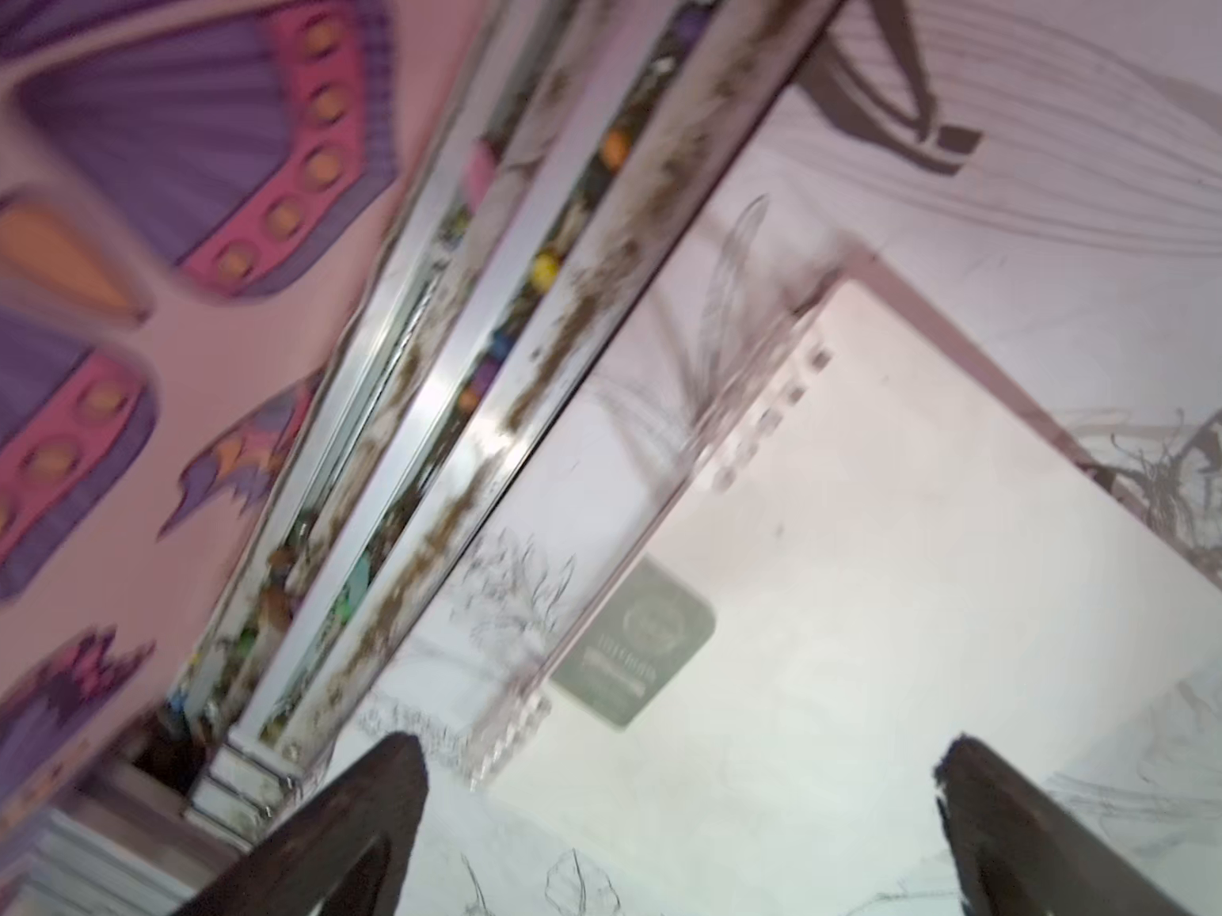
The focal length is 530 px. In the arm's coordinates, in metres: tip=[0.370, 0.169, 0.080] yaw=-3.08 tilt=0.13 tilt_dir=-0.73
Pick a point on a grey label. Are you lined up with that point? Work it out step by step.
Grey label: at (655, 621)
Going straight down, the gripper lands at: (706, 567)
Gap right in the image ~ -0.016 m
Gap up in the image ~ -0.019 m
Image right, in the arm's axes = (cos(yaw), sin(yaw)) = (cos(-3.08), sin(-3.08)) = (-0.998, -0.062)
Image up, in the arm's axes = (-sin(yaw), cos(yaw)) = (0.062, -0.998)
Move = gap right * image right + gap up * image up = -0.016 * (-0.998, -0.062) + (-0.019) * (0.062, -0.998) = (0.015, 0.020) m
Target = tip + move = (0.370, 0.169) + (0.015, 0.020) = (0.385, 0.189) m
Distance to move = sqrt(0.015**2 + 0.020**2) = 0.025 m
Lined up (within 0.02 m)? 0.025 >= 0.02, so no
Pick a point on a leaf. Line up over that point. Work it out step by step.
Leaf: at (580, 892)
Going straight down, the gripper lands at: (706, 567)
Gap right in the image ~ -0.053 m
Gap up in the image ~ -0.162 m
Image right, in the arm's axes = (cos(yaw), sin(yaw)) = (cos(-3.08), sin(-3.08)) = (-0.998, -0.062)
Image up, in the arm's axes = (-sin(yaw), cos(yaw)) = (0.062, -0.998)
Move = gap right * image right + gap up * image up = -0.053 * (-0.998, -0.062) + (-0.162) * (0.062, -0.998) = (0.043, 0.165) m
Target = tip + move = (0.370, 0.169) + (0.043, 0.165) = (0.413, 0.334) m
Distance to move = sqrt(0.043**2 + 0.165**2) = 0.171 m
Lined up before the move (within 0.02 m)? 0.171 >= 0.02, so no
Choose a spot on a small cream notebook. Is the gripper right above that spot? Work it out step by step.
Small cream notebook: at (929, 588)
Going straight down, the gripper lands at: (706, 567)
Gap right in the image ~ 0.063 m
Gap up in the image ~ -0.004 m
Image right, in the arm's axes = (cos(yaw), sin(yaw)) = (cos(-3.08), sin(-3.08)) = (-0.998, -0.062)
Image up, in the arm's axes = (-sin(yaw), cos(yaw)) = (0.062, -0.998)
Move = gap right * image right + gap up * image up = 0.063 * (-0.998, -0.062) + (-0.004) * (0.062, -0.998) = (-0.063, 0.000) m
Target = tip + move = (0.370, 0.169) + (-0.063, 0.000) = (0.307, 0.169) m
Distance to move = sqrt((-0.063)**2 + 0.000**2) = 0.063 m
Lined up (within 0.02 m)? 0.063 >= 0.02, so no
